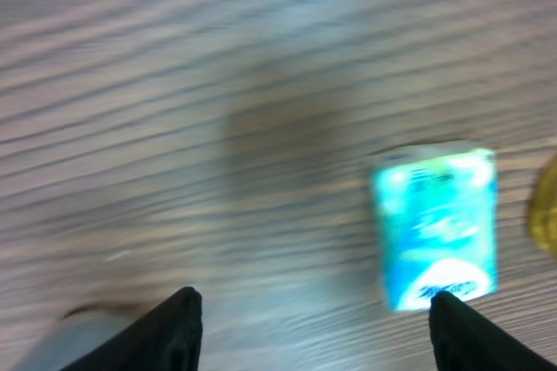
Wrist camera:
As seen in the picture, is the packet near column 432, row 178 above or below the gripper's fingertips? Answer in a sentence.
In the picture, the packet near column 432, row 178 is above the gripper's fingertips.

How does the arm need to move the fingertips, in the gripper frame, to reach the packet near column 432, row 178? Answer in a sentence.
Measured from the fingertips in the gripper frame, the packet near column 432, row 178 lies 44 millimetres to the right, 16 millimetres up and 55 millimetres forward.

